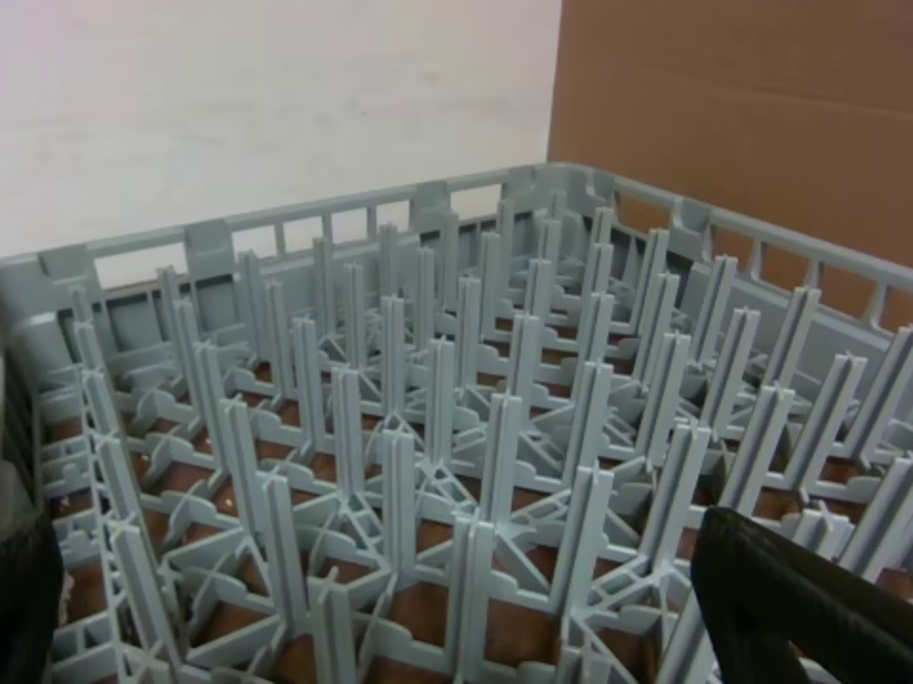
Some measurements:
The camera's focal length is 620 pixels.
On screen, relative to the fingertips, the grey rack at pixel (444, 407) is higher.
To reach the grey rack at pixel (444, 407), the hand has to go right.
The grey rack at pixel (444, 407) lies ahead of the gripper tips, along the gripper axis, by 21.3 cm.
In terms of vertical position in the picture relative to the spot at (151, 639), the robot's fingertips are further up.
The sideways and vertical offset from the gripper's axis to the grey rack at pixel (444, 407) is 3.2 cm to the right and 9.8 cm down.
